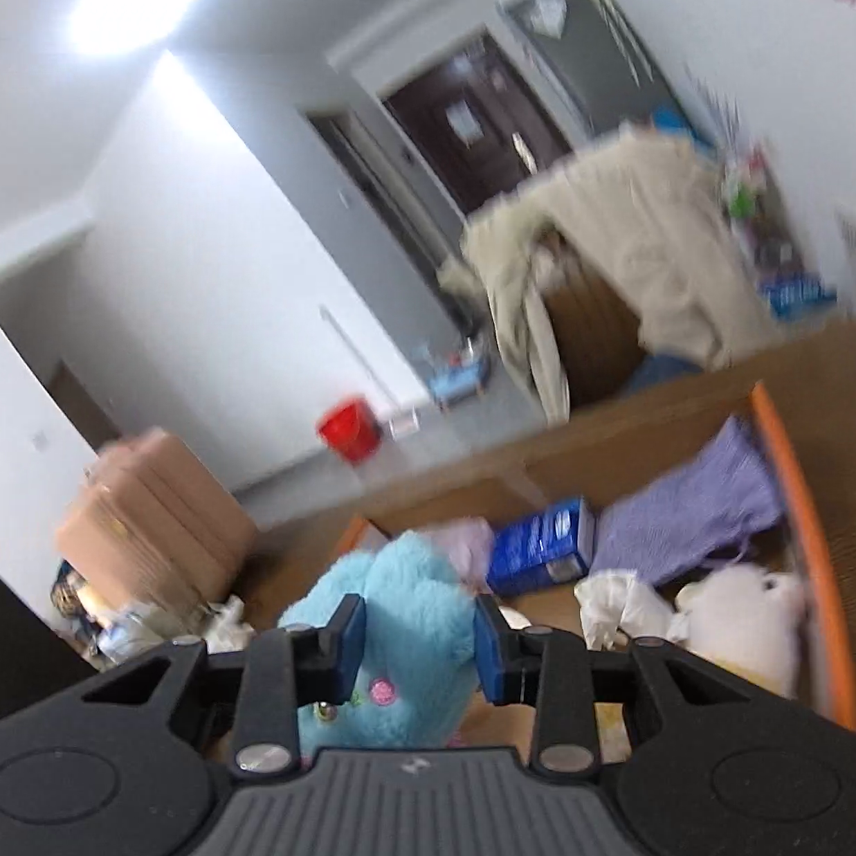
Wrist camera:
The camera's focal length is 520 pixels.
Query: Suppose two copies of the purple knit slid sideways at the same speed in opposite directions. Which way, left or right, is the one that exits the photo first going?
Result: right
Query: Sweeping the purple knit closer to the blue packet located at (541, 548): fingers go on which side of the purple knit, right or left, in the camera view?
Result: right
